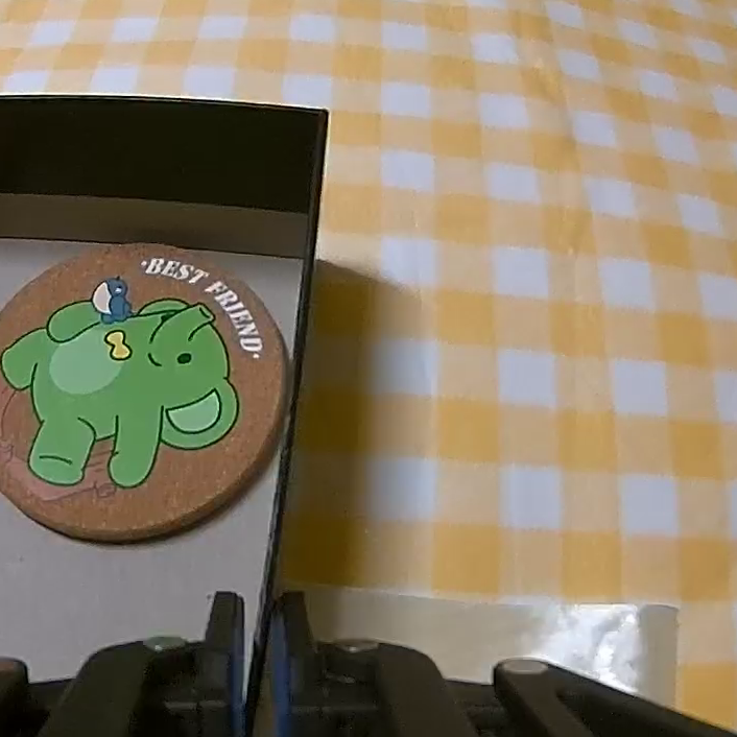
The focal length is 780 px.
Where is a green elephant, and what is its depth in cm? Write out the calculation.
Position in the image: (145, 378)
Opposite edges: (36, 414), (228, 359)
Apparent span = √((228 − 36)² + (414 − 359)²) = 200 px
True span ≈ 6.0 cm
Depth = focal length × true span ÷ apparent span = 780 × 6.0 ÷ 200 = 23.4 cm
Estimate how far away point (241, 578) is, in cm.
21.2
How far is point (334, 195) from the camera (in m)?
0.27
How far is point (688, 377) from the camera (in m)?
0.24
